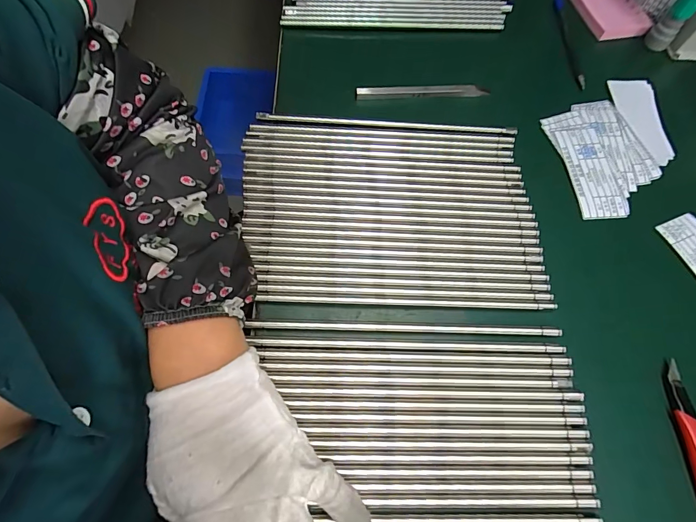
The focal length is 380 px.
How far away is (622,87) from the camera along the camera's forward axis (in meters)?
0.389

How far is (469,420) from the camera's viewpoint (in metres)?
0.259

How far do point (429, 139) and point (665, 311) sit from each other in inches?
9.38

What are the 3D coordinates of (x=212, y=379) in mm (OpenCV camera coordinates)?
(-77, 67, 216)

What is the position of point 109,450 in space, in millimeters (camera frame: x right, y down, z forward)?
(-125, 99, 199)

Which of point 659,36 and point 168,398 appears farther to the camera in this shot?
point 659,36

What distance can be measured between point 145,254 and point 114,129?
76 millimetres

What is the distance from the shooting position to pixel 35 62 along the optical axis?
174 millimetres

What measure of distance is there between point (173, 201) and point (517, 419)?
26.6 cm

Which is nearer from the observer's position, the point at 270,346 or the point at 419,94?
the point at 270,346

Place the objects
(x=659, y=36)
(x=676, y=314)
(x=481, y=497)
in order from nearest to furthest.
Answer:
(x=481, y=497)
(x=676, y=314)
(x=659, y=36)

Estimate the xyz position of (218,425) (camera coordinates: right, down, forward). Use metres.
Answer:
(-0.073, 0.092, 0.215)

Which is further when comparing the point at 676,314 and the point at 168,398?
the point at 676,314

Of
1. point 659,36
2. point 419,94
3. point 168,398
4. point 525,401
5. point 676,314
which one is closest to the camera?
point 168,398

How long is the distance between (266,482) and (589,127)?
41.1 cm

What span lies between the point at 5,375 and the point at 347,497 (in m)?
0.181

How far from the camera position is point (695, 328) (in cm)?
29.5

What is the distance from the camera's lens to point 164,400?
21.1 cm

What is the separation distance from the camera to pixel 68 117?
0.655 ft

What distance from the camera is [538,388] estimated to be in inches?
10.60

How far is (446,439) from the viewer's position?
25.3 centimetres

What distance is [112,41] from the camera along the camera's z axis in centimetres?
22.7

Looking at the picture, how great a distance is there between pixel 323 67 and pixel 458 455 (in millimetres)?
440
